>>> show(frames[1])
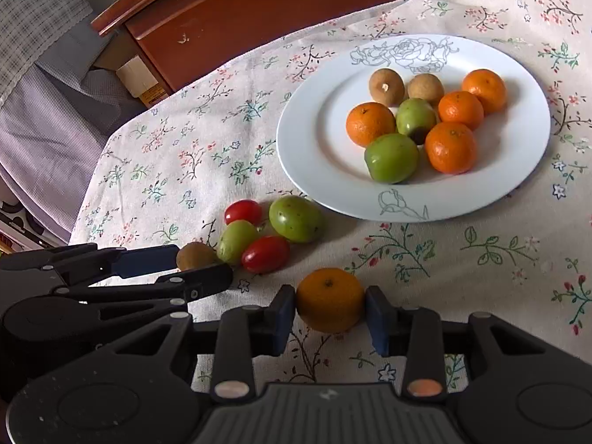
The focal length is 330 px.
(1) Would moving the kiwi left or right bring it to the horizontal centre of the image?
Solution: Left
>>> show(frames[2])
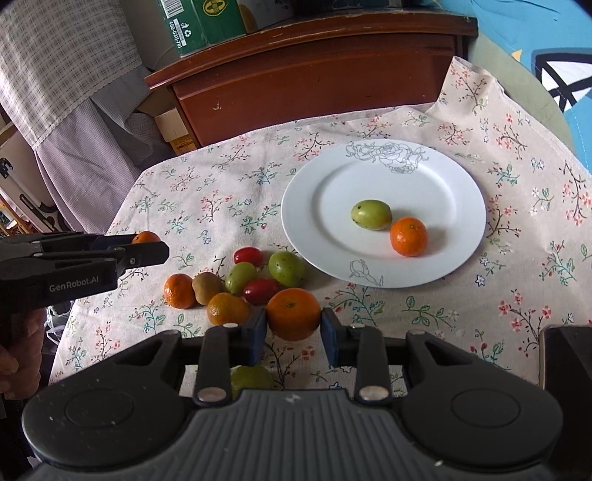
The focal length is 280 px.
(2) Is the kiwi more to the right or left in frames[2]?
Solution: Left
